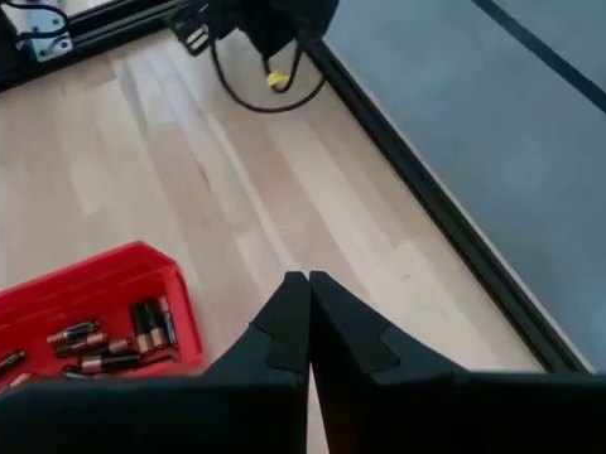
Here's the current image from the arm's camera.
<question>Which is nearer to us in this shot, the spot at (532, 120) or the red tray at (18, 341)?</question>
<answer>The red tray at (18, 341).</answer>
<question>In terms of distance to the camera, which is greater: the spot at (14, 75) or the spot at (525, 220)?</question>
<answer>The spot at (525, 220).</answer>
<question>Along the viewing direction, how far away is the spot at (434, 247)?</question>
<answer>About 42.7 cm.</answer>
<question>Please report the distance between the lens and the spot at (542, 114).</question>
<answer>About 161.0 cm.</answer>
<question>If you stretched a string from the red tray at (18, 341) straight to the spot at (434, 247), how long would it be?</question>
<answer>About 41.4 cm.</answer>
